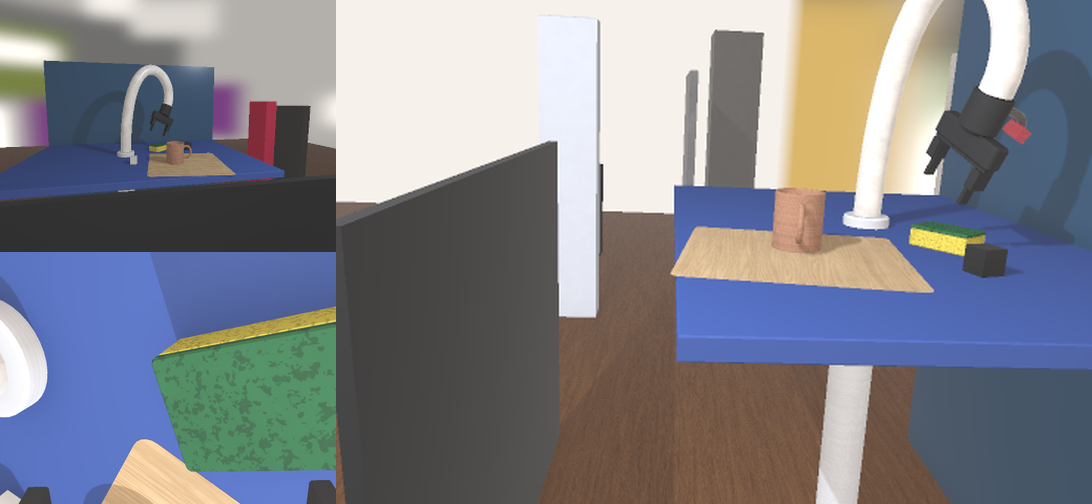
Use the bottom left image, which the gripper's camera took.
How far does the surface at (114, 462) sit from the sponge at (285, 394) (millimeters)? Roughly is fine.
161 mm
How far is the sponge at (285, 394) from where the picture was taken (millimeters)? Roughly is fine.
166 mm
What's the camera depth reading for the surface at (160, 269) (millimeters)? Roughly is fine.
208 mm
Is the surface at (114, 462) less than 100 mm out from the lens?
no
